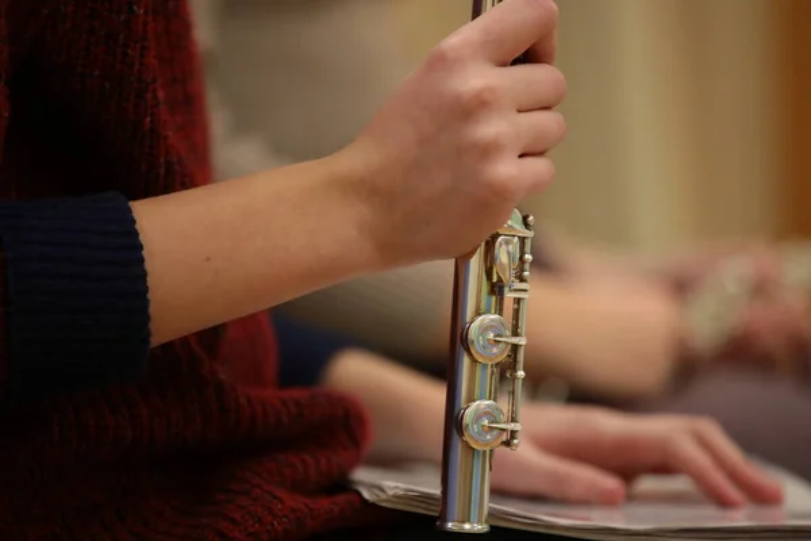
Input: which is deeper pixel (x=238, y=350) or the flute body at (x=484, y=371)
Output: pixel (x=238, y=350)
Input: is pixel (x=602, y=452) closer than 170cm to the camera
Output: yep
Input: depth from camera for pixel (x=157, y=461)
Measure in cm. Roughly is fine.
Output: 74cm
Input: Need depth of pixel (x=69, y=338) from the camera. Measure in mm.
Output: 651mm
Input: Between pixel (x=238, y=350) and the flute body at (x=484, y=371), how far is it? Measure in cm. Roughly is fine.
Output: 17cm
